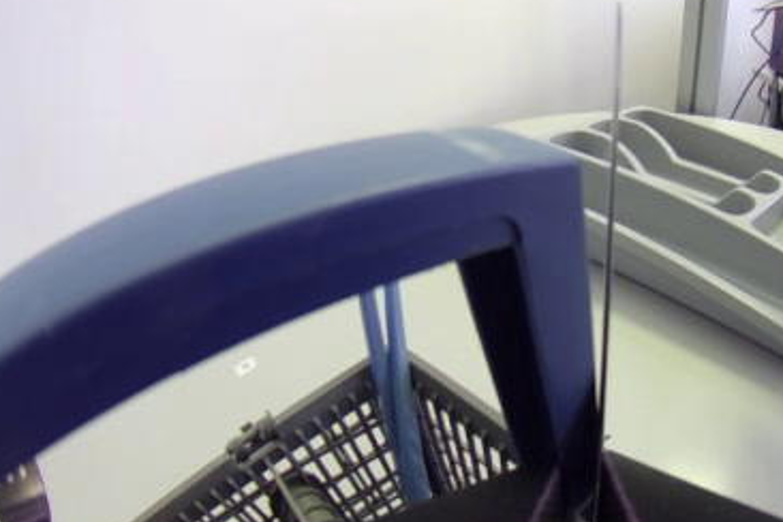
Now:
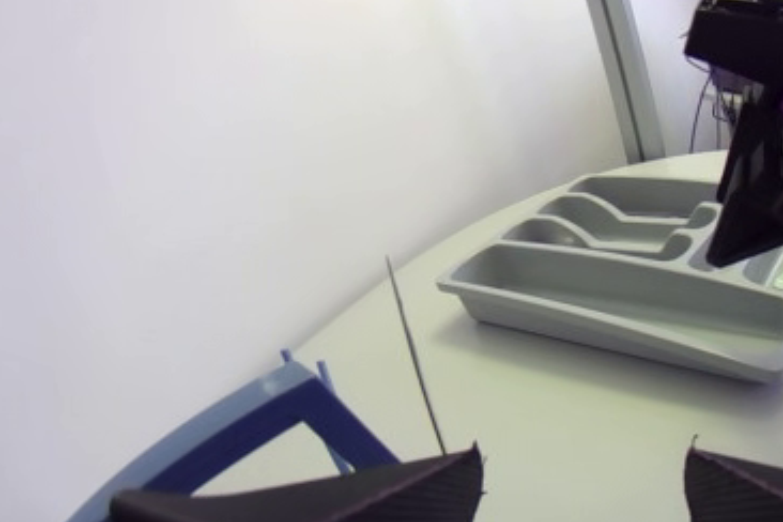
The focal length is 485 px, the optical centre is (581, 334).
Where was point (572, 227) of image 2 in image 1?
[625, 153]
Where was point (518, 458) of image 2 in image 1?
hidden
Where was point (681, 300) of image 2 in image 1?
[735, 260]
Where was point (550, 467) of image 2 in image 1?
hidden
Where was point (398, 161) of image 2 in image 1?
[449, 38]
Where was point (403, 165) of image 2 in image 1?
[452, 44]
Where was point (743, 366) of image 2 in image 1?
out of view
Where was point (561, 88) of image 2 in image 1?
[627, 19]
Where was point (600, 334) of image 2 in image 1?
[649, 268]
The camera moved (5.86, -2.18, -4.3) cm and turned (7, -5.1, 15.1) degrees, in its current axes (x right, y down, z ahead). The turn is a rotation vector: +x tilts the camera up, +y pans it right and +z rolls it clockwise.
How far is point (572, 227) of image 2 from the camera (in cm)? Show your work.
Match in image 1: (625, 153)
Lens distortion: too large to triangulate
Depth ~ 54.8 cm
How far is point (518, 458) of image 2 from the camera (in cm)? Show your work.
Match in image 1: hidden, so can't triangulate
Depth ~ 34.5 cm
